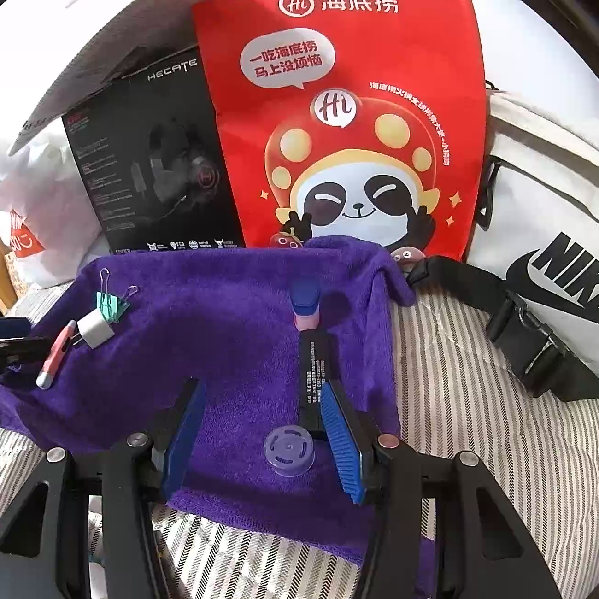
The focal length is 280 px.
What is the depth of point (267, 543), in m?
0.114
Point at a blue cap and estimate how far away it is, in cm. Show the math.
Location: (304, 290)
Edges: (290, 297), (320, 297)
Span in pixels = 320 - 290 = 30 px
True span ≈ 2.1 cm
Distance = focal length * true span / span in pixels = 280 * 2.1 / 30 = 19.6 cm
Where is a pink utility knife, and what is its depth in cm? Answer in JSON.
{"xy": [61, 346], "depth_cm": 24.0}
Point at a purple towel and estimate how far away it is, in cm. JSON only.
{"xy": [209, 314], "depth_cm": 24.7}
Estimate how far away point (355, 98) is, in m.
0.161
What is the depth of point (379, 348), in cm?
15.9
